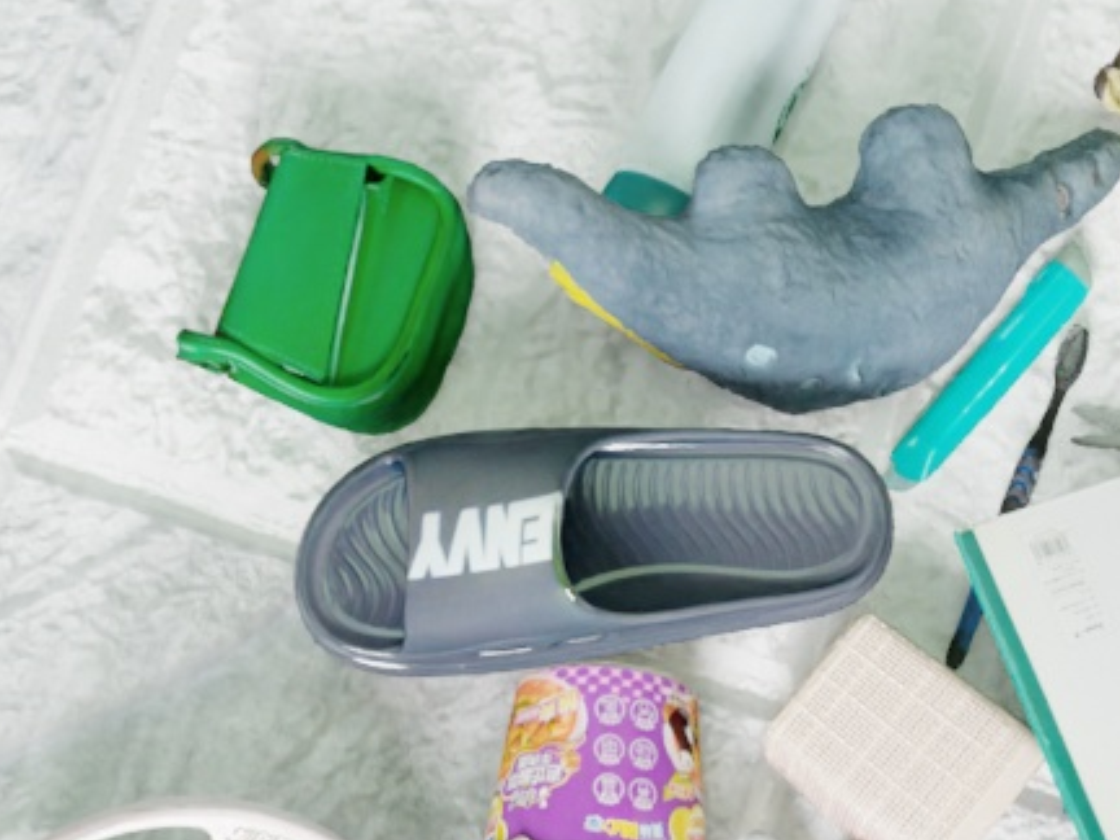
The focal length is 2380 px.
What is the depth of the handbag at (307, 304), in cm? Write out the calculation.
Opposite edges: (400, 158), (294, 410)
Actual size across the view ≈ 13.0 cm
Size in the image = √((400 - 294)² + (410 - 158)²) = 273 px
Depth = focal length × actual size / size in the image = 2380 × 13.0 / 273 = 113.3 cm
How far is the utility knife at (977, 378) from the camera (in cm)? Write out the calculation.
Opposite edges: (1088, 255), (897, 486)
Actual size across the view ≈ 15.0 cm
Size in the image = √((1088 - 897)² + (486 - 255)²) = 300 px
Depth = focal length × actual size / size in the image = 2380 × 15.0 / 300 = 119.0 cm
